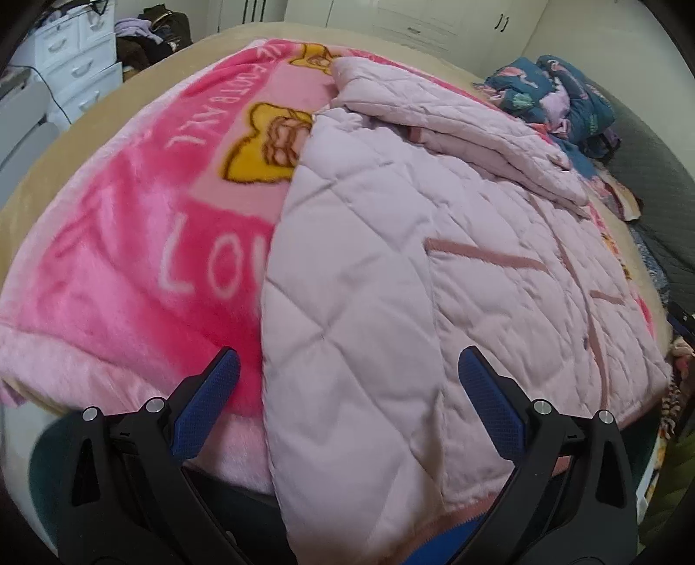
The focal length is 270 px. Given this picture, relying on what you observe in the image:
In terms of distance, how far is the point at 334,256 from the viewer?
0.145 metres

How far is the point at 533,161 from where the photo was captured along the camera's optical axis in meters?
0.289

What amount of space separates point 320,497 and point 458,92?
3.026ft

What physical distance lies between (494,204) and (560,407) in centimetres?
20.4

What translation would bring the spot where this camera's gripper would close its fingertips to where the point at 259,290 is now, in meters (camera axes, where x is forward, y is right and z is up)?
(0.023, -0.052, 0.027)

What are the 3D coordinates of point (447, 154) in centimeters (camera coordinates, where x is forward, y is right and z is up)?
(28.9, 12.3, 15.0)

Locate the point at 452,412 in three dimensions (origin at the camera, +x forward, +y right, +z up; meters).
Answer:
(0.126, 0.058, -0.075)

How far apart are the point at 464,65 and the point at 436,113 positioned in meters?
2.863

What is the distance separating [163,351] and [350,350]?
3.81 inches

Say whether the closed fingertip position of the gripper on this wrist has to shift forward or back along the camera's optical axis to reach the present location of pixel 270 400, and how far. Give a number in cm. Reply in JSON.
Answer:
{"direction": "back", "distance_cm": 3.1}

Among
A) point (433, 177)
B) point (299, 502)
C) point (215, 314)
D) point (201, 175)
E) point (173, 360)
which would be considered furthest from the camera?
point (433, 177)

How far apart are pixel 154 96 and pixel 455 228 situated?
0.474 m

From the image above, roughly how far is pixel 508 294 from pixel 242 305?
177 mm

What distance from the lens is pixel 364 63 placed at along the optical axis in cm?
30.4

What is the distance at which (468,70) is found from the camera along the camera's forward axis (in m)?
1.999

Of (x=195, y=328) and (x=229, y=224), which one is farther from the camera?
(x=229, y=224)

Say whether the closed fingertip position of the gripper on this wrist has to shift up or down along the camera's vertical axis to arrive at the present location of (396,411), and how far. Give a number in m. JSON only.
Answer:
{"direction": "down", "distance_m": 0.027}

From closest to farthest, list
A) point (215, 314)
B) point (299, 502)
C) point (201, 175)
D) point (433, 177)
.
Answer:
point (299, 502) < point (215, 314) < point (201, 175) < point (433, 177)

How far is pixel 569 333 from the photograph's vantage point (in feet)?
0.571

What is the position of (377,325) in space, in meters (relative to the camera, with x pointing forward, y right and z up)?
(0.127, 0.015, -0.023)

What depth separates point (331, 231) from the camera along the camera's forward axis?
15.7 cm

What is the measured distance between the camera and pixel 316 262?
0.140 metres

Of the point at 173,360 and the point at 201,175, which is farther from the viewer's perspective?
the point at 201,175

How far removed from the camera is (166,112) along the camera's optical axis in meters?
0.235

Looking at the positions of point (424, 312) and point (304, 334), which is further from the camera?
point (424, 312)

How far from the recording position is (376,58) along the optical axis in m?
0.580

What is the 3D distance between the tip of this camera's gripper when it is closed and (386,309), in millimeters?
27
